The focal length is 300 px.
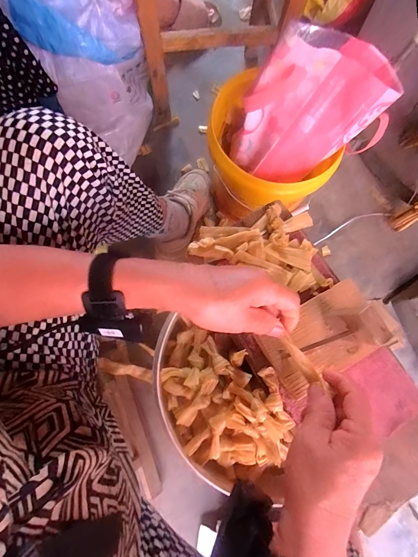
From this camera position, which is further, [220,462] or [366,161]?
[366,161]

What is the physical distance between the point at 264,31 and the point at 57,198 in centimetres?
62.9

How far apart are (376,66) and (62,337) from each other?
25.10 inches

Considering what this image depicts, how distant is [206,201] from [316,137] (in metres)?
0.291

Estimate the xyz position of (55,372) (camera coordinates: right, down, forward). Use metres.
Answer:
(-0.185, 0.114, 0.358)

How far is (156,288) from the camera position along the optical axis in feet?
0.831

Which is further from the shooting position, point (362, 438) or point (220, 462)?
point (220, 462)

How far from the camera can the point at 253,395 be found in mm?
361

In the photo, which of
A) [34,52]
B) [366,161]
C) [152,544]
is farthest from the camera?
[366,161]

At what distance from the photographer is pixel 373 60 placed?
0.484m

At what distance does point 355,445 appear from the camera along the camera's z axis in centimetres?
22.8

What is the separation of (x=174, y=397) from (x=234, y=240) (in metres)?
0.220

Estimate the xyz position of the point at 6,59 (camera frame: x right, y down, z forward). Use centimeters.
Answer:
(-32.9, -35.6, 48.2)

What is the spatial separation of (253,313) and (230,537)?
182mm

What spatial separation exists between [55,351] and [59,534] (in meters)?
0.188

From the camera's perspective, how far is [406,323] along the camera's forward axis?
69.4 cm

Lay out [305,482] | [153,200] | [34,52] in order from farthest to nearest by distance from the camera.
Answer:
1. [34,52]
2. [153,200]
3. [305,482]

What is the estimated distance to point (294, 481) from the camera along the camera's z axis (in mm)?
231

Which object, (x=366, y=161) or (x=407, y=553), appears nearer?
(x=407, y=553)

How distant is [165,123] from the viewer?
2.688 feet

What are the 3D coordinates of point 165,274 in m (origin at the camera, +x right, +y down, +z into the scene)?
(-0.038, -0.004, 0.260)

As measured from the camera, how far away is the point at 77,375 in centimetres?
38.6

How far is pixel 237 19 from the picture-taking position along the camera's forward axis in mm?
957
